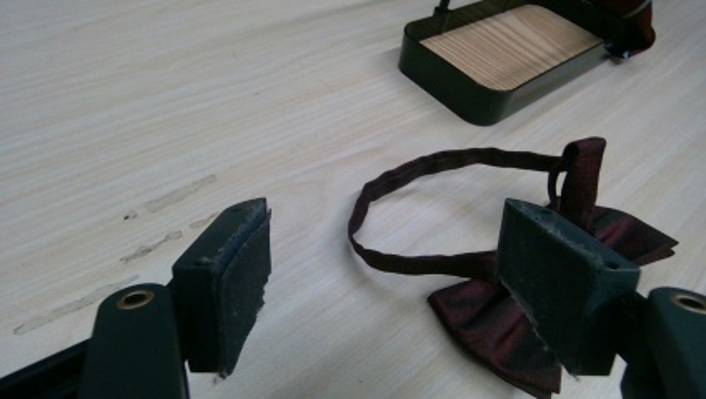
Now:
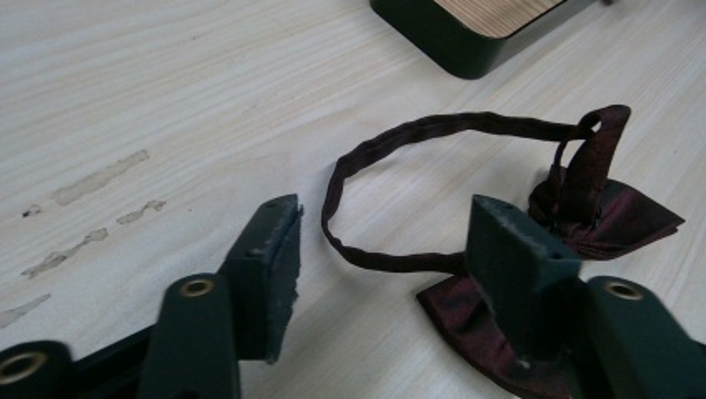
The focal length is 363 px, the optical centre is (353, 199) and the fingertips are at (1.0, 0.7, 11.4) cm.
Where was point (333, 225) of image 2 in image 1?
[359, 238]
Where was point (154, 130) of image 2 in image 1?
[221, 160]
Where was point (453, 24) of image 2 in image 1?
[467, 80]
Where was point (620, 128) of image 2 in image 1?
[598, 156]
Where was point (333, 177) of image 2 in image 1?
[360, 198]
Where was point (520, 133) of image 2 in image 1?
[520, 165]
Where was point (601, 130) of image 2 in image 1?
[580, 157]
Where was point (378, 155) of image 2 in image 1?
[399, 183]
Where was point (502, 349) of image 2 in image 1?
[501, 343]
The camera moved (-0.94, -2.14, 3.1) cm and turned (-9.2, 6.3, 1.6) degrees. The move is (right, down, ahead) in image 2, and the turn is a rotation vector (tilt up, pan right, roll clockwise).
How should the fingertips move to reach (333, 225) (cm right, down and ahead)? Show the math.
Same point in image 1: (359, 238)
Lens distortion: small
Corrected for the turn = (359, 238) rotated by (9.2, -6.3, -1.6) degrees = (319, 180)
Shift in y = 180 - 225 = -45 px
Pixels from centre = 180 - 199 = -19 px
Depth = (focal length · move down - pixels from centre · move ahead) / shift = (363 · (-2.14) - (-19) · 3.1) / (-45) = (-776.82 - (-58.9)) / (-45) = -717.92 / (-45) = 16.0 cm
Right of the camera = (x - centre x) · depth / focal length = (333 - 353) · 16.0 / 363 = -0.9 cm
Down from the camera = (y - centre y) · depth / focal length = (225 - 199) · 16.0 / 363 = 1.1 cm
From the fingertips = (right, down, depth) - fingertips = (-0.9, 1.1, 16.0) - (1.0, 0.7, 11.4) = (-1.9, 0.4, 4.6) cm
Between the fingers? no
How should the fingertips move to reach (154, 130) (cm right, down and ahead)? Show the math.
Same point in image 1: (221, 160)
Lens distortion: small
Corrected for the turn = (221, 160) rotated by (9.2, -6.3, -1.6) degrees = (167, 101)
Shift in y = 101 - 130 = -29 px
Pixels from centre = 101 - 199 = -98 px
Depth = (focal length · move down - pixels from centre · move ahead) / shift = (363 · (-2.14) - (-98) · 3.1) / (-29) = (-776.82 - (-303.8)) / (-29) = -473.02 / (-29) = 16.3 cm
Right of the camera = (x - centre x) · depth / focal length = (154 - 353) · 16.3 / 363 = -8.9 cm
Down from the camera = (y - centre y) · depth / focal length = (130 - 199) · 16.3 / 363 = -3.1 cm
From the fingertips = (right, down, depth) - fingertips = (-8.9, -3.1, 16.3) - (1.0, 0.7, 11.4) = (-9.9, -3.8, 4.9) cm
Between the fingers? no
